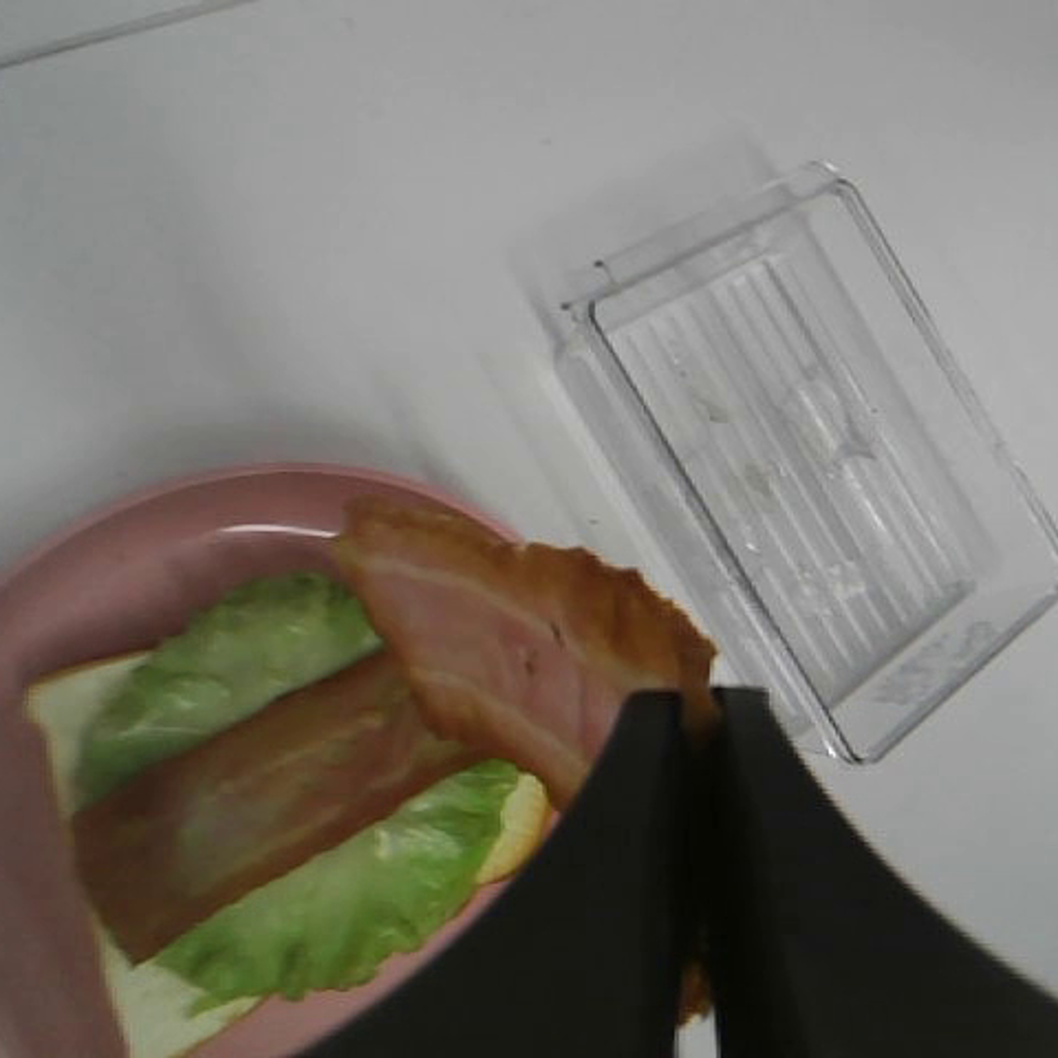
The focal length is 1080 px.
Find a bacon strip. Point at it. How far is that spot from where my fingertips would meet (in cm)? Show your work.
Where the fingertips would meet: pixel (686, 766), depth ~ 12.1 cm
Bacon strip: pixel (223, 816), depth ~ 29.1 cm
Forward = object depth - fingertip depth = 29.1 - 12.1 = 17.0 cm
Right of the fingertips ~ -12.3 cm
Down from the fingertips ~ 5.7 cm
Straight-line distance = sqrt(forward**2 + right**2 + down**2) = sqrt(17.0**2 + (-12.3)**2 + 5.7**2) = 21.7 cm
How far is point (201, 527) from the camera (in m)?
0.327
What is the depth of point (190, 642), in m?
0.303
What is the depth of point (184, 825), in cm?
28.6
